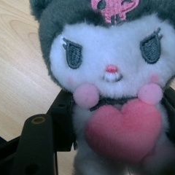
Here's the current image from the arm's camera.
**Question:** Is the small plush doll @ (116, 81) more distant from the camera than 0.03 m? (yes/no)
**Answer:** Yes

**Question:** What distance separates the surface at (117, 92) from the camera? I need it in m. A rough figure will do.
**Answer:** 0.07 m

**Question:** Quick sanity check: the surface at (28, 95) more than 0.3 m out from the camera? (yes/no)
**Answer:** No

**Question:** Give me the depth of the surface at (71, 43). I need it in m. A rough figure will do.
**Answer:** 0.06 m

**Question:** What distance separates the surface at (21, 112) from the camera? I need it in m. A rough figure will do.
**Answer:** 0.22 m

